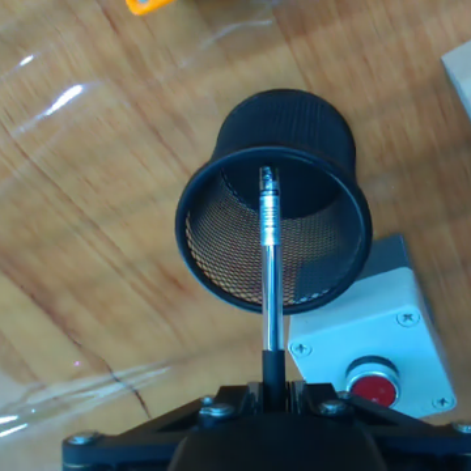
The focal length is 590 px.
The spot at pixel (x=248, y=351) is 0 centimeters above the table.
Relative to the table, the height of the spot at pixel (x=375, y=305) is 7 centimeters.
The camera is 33 centimeters above the table.
